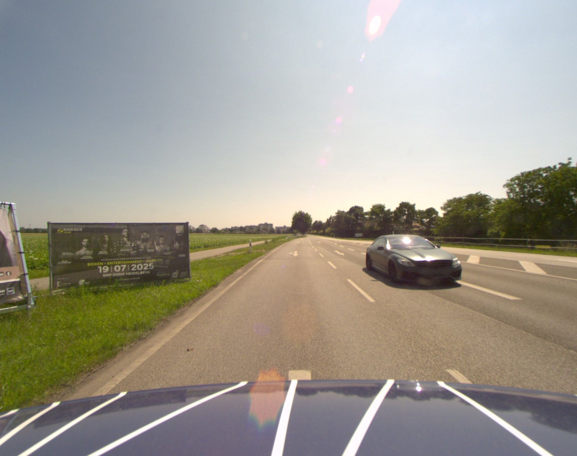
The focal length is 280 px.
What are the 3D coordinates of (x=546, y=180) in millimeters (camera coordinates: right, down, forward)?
(44224, -8114, 48097)

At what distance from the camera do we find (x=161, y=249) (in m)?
8.55

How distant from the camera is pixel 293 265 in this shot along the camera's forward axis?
567 inches

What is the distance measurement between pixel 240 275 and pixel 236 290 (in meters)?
2.85

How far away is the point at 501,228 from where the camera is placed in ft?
197

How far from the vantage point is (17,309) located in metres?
5.26

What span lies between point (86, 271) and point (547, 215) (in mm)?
64590

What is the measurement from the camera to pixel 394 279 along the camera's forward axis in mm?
9707

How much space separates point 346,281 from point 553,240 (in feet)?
203

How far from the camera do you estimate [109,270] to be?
314 inches

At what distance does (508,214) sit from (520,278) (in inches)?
2148

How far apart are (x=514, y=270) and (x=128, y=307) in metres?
13.2

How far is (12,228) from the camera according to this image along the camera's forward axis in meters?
5.64

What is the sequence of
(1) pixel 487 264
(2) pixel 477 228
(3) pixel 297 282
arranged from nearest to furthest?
(3) pixel 297 282
(1) pixel 487 264
(2) pixel 477 228

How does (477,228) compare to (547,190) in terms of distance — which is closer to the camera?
(547,190)

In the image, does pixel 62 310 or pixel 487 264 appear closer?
pixel 62 310

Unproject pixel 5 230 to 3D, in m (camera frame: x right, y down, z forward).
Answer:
(-5.43, 0.05, 5.60)

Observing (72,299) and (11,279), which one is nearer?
(11,279)

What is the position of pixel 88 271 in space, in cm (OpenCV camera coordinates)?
(-539, 118, 778)

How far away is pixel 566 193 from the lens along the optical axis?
152 feet

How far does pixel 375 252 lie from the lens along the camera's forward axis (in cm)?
1056

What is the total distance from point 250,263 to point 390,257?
8449 mm

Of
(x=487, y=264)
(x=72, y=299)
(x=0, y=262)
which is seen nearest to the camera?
(x=0, y=262)
